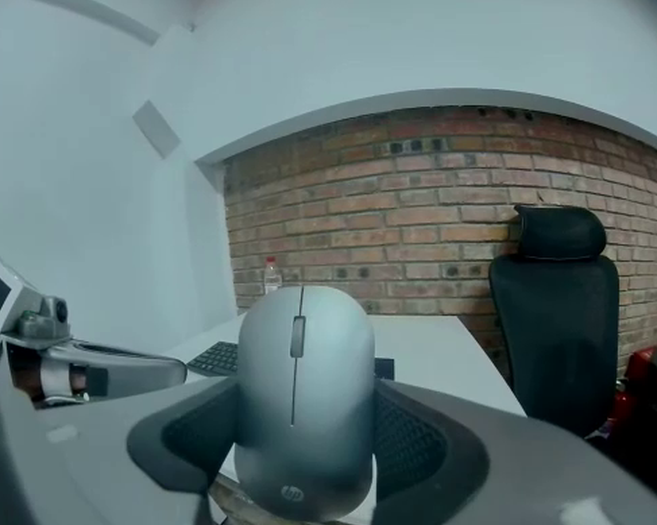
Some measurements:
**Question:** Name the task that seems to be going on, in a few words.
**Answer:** Moving a computer mouse

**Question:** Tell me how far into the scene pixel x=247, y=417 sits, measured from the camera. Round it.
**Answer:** 7 centimeters

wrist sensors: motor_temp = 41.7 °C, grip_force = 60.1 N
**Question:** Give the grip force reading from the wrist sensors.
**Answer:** 60.1 N

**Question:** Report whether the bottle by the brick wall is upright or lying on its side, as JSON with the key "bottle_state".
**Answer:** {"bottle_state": "upright"}

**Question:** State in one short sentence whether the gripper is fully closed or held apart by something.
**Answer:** The gripper is partly open, with its fingers held apart around a mouse.

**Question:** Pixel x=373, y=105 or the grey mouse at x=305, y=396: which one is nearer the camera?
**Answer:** the grey mouse at x=305, y=396

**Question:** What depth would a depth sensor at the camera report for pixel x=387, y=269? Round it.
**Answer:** 68 centimeters

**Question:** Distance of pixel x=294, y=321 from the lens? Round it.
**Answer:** 8 centimeters

